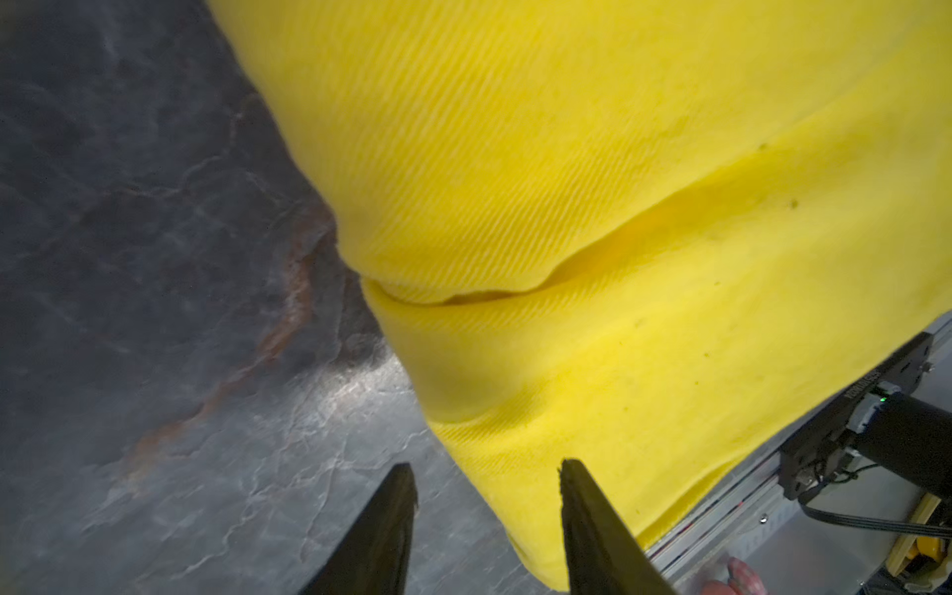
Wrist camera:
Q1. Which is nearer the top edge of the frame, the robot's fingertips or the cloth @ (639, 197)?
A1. The cloth @ (639, 197).

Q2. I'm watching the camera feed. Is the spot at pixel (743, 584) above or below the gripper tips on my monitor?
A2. Below.

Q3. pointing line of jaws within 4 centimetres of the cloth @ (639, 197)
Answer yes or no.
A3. No.

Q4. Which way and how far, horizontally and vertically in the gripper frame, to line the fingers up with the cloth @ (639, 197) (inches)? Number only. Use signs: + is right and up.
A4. [1.4, 2.9]

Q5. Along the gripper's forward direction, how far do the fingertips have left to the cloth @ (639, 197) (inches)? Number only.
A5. 0.5

